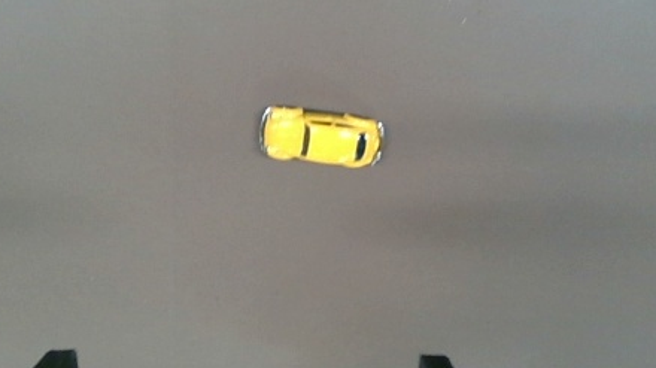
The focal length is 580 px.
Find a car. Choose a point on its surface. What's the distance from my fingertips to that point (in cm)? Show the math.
Where the fingertips would meet: at (253, 367), depth ≈ 16.4 cm
Car: at (321, 136), depth ≈ 50.7 cm
Ahead = object depth − fingertip depth = 50.7 − 16.4 = 34.3 cm
Right of the fingertips ≈ 3.7 cm
Down from the fingertips ≈ -7.8 cm
Distance = √(ahead² + right² + down²) = √(34.3² + 3.7² + (-7.8)²) = 35.4 cm
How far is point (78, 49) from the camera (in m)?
0.523
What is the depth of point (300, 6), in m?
0.513
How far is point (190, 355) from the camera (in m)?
0.610
